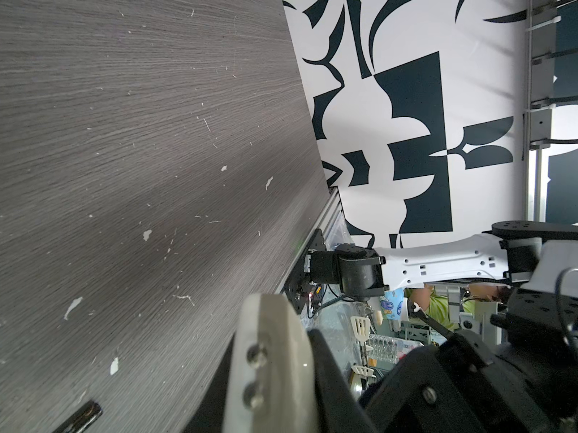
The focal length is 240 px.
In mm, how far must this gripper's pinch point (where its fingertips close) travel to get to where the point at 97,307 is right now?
179

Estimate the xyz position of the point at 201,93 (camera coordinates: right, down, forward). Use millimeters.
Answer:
(-114, -150, 305)

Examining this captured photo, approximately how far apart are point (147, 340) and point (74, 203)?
13.1cm

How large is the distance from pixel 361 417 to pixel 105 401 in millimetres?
231

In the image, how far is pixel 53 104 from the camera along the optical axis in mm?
172

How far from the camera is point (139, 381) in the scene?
0.22 m

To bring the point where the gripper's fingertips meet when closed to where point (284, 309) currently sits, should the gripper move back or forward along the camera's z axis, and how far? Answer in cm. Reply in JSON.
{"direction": "back", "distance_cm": 2.7}

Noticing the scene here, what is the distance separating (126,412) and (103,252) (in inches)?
5.14

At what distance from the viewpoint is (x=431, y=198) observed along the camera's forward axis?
0.67 m

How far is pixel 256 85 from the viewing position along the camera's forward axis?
41.9cm

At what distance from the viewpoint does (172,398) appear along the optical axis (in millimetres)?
245

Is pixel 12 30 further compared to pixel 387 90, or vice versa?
pixel 387 90

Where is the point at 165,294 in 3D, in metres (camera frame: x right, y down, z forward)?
(-0.126, 0.074, 0.244)

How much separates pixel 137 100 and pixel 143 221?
0.11 meters

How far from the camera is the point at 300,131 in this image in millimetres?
564

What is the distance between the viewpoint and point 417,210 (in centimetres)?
70.0

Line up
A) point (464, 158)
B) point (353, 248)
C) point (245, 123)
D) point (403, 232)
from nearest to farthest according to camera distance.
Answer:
1. point (245, 123)
2. point (353, 248)
3. point (464, 158)
4. point (403, 232)

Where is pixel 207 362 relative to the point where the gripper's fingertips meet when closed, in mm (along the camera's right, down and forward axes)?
(-90, 113, 190)

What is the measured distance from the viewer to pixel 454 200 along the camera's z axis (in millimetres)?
653

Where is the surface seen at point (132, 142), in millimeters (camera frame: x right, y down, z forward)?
(-151, -67, 223)

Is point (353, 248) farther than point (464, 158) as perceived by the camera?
No

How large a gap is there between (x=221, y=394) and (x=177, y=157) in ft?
0.82

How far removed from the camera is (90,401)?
185mm

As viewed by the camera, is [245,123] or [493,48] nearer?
[245,123]

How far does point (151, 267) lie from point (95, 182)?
0.09 meters

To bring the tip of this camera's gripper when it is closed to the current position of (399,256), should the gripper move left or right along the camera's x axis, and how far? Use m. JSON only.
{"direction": "right", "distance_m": 0.192}

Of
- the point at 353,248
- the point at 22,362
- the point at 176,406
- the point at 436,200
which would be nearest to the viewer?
the point at 22,362
